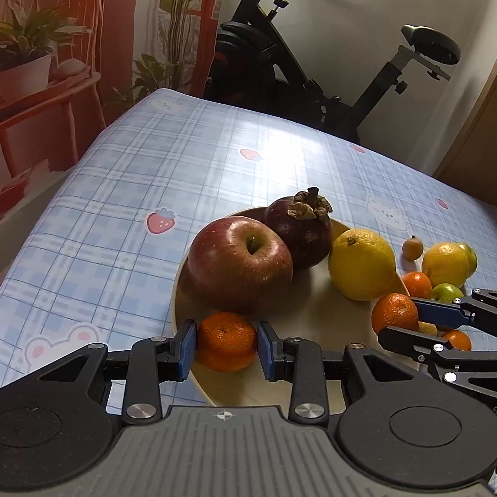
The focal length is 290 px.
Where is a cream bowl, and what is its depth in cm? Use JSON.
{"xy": [311, 321], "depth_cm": 18.2}
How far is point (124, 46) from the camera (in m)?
0.51
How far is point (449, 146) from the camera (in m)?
0.53
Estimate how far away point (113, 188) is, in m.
0.23
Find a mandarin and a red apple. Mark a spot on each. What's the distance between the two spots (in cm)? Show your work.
Mandarin: at (226, 340), depth ≈ 12.4 cm
Red apple: at (240, 263), depth ≈ 14.2 cm
Gap across the image ≈ 3.4 cm
Depth gap = 14.2 - 12.4 = 1.8 cm
Distance = √(gap across the image² + depth gap²) = √(3.4² + 1.8²) = 3.8 cm
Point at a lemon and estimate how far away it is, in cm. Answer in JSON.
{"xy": [363, 263], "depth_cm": 17.1}
